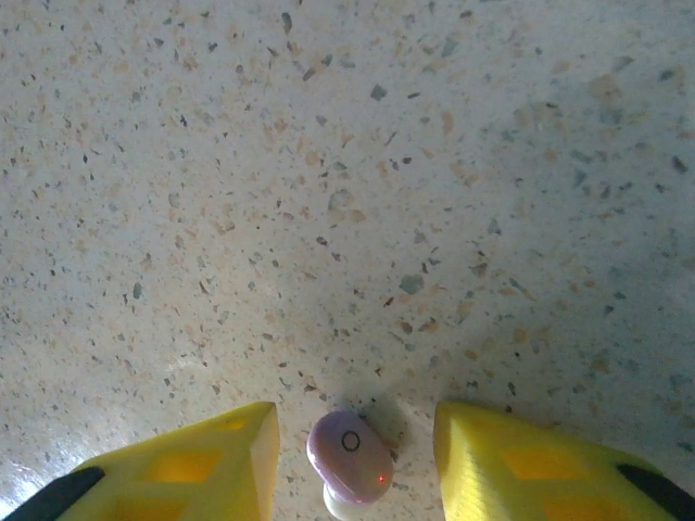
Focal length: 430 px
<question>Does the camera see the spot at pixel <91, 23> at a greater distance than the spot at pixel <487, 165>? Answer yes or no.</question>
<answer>yes</answer>
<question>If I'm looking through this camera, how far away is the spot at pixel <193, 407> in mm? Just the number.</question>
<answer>128</answer>
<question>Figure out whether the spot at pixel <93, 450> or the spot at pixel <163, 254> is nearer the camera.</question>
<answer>spot at pixel <163, 254></answer>
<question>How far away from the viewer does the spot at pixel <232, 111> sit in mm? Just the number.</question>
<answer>99</answer>
